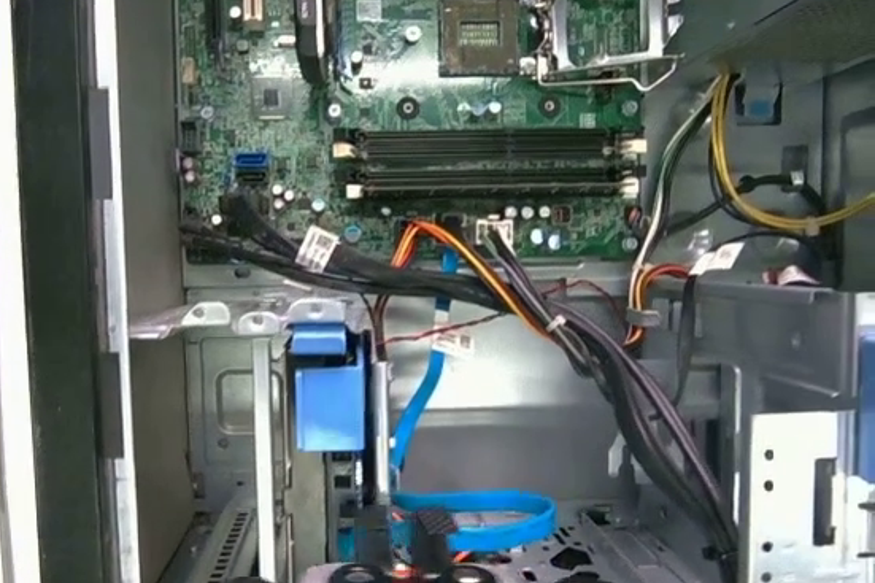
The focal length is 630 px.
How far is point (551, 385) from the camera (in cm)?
36.2
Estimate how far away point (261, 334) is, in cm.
19.7
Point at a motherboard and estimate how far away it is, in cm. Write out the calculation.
Location: (364, 92)
Edge pixels: (178, 81), (623, 81)
Size in the image = 623 - 178 = 445 px
Actual size ~ 22.9 cm
Depth = focal length * actual size / size in the image = 630 * 22.9 / 445 = 32.4 cm
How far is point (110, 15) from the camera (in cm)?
18.1
